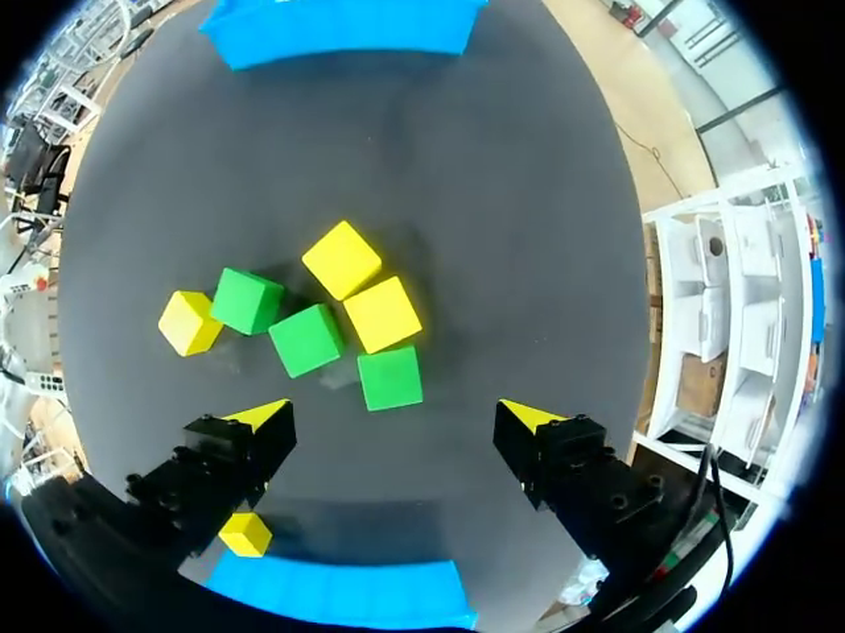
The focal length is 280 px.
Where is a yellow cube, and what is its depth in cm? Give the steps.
Position in the image: (341, 260)
Edges: (320, 280), (365, 241)
Size in pixels = √((365 − 320)² + (280 − 241)²) = 60 px
Real size ≈ 2.9 cm
Depth = focal length × real size / size in pixels = 280 × 2.9 / 60 = 13.5 cm
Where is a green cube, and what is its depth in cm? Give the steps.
Position in the image: (391, 383)
Edges: (363, 384), (418, 373)
Size in pixels = √((418 − 363)² + (384 − 373)²) = 56 px
Real size ≈ 2.8 cm
Depth = focal length × real size / size in pixels = 280 × 2.8 / 56 = 14.0 cm
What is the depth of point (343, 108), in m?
0.157
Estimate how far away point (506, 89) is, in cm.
16.2
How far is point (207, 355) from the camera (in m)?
0.155
